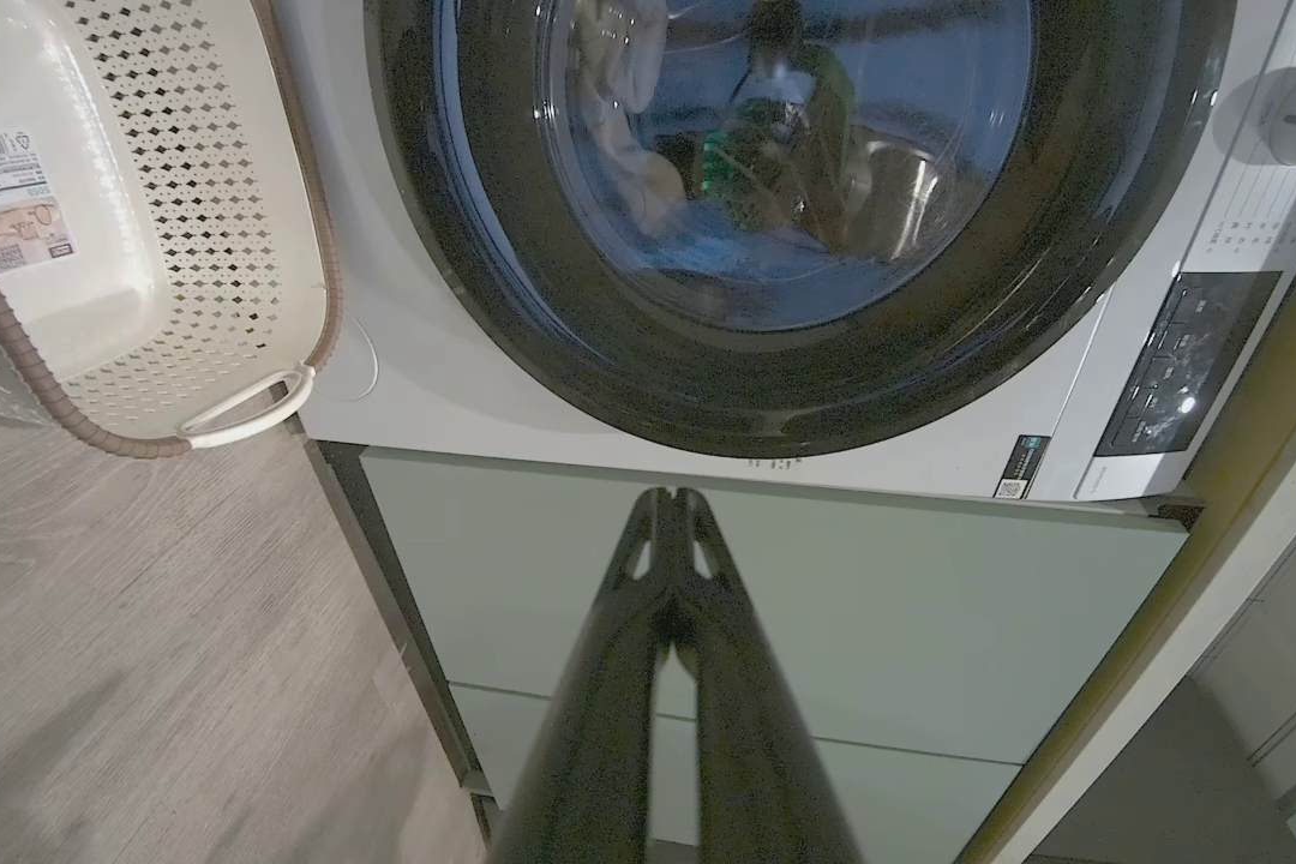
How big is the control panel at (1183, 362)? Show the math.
Real span ≈ 14.7 cm
Opposite edges: (1136, 454), (1230, 273)
Span in the image = sqrt((1230 - 1136)^2 + (454 - 273)^2) = 204 px
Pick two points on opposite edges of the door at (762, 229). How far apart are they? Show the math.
Real span ≈ 45.6 cm
Opposite edges: (420, 229), (1150, 229)
Span in the image = 1150 - 420 = 730 px
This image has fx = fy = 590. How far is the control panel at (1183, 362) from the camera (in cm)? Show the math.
Depth = focal length * real span / span in the image = 590 * 14.7 / 204 = 42.5 cm
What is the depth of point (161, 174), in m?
0.42
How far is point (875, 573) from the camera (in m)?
0.56
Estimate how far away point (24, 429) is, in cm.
36.9
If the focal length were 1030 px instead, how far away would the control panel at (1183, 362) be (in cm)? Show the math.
Depth = focal length * real span / span in the image = 1030 * 14.7 / 204 = 74.2 cm
